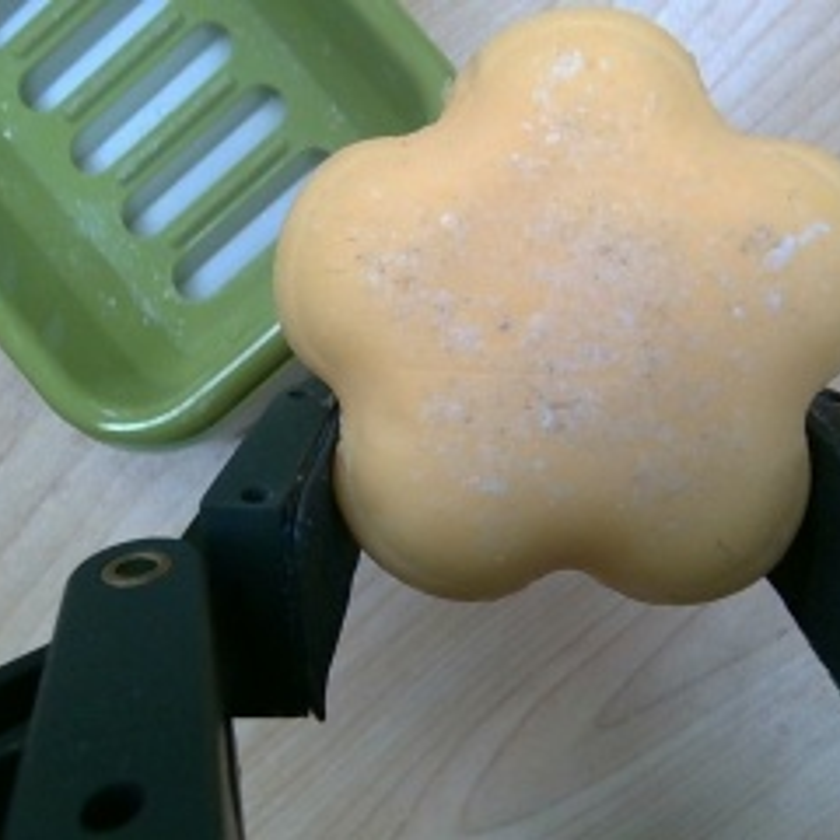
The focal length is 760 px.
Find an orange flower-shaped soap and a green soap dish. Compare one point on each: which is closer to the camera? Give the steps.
Orange flower-shaped soap: pixel (586, 271), depth ≈ 7.2 cm
Green soap dish: pixel (85, 138), depth ≈ 16.0 cm
Depths: 7.2 < 16.0
Closer to the camera: orange flower-shaped soap
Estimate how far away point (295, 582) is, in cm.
7.2
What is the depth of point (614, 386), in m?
0.073
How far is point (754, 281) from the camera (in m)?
0.071
